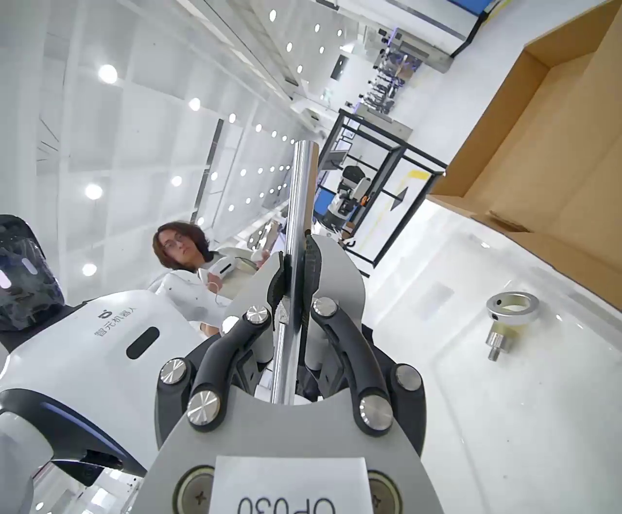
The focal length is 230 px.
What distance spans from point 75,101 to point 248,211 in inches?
159.42

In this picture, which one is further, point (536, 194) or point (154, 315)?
point (154, 315)

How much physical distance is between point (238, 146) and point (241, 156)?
0.309 m

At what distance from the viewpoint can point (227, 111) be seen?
446.1cm

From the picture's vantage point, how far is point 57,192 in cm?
266.3

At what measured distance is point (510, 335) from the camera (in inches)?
10.45

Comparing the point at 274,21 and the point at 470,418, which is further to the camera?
the point at 274,21

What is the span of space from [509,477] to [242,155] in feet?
19.762

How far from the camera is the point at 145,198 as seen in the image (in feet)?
12.629

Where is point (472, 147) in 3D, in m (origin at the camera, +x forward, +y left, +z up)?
(0.446, -0.348, 0.232)

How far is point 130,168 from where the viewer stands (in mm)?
3374

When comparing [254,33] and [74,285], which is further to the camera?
[254,33]

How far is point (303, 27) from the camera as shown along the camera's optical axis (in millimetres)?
4350

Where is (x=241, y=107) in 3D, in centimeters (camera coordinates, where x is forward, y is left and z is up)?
(471.7, 123.0, 320.8)

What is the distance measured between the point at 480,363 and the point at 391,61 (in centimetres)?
556.0

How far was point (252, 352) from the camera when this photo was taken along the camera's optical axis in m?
0.085

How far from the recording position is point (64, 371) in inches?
12.42
